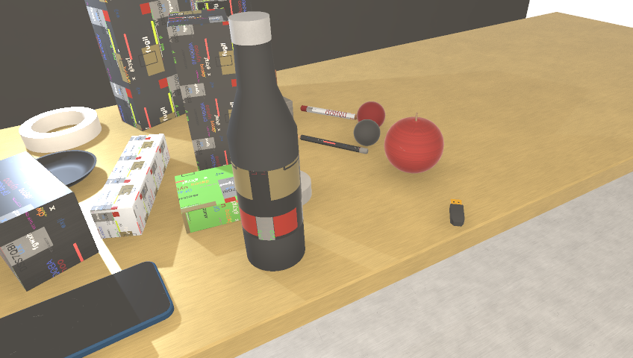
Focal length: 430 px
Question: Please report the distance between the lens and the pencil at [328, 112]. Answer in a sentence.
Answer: Its depth is about 701 millimetres.

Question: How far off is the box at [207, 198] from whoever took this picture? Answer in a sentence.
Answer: It's 474 millimetres away.

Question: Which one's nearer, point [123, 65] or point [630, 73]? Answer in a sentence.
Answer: The closer one is point [123, 65].

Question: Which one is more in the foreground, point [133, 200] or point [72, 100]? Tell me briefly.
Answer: Closer: point [133, 200]

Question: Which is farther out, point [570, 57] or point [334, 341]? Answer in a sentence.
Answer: Point [334, 341] is further away.

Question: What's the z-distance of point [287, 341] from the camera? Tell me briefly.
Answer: About 1304 millimetres.

